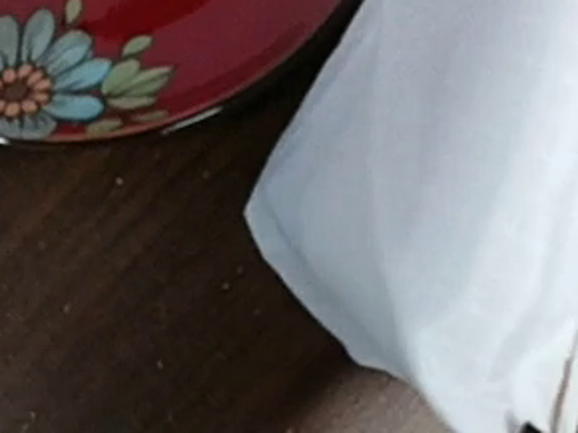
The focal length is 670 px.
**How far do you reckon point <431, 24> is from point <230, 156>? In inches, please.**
3.5 in

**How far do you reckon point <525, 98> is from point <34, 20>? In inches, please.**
5.3 in

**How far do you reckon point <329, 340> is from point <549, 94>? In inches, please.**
4.0 in

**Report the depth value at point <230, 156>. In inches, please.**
6.9 in

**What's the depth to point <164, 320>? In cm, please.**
16.7 cm

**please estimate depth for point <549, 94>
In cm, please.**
8.6 cm

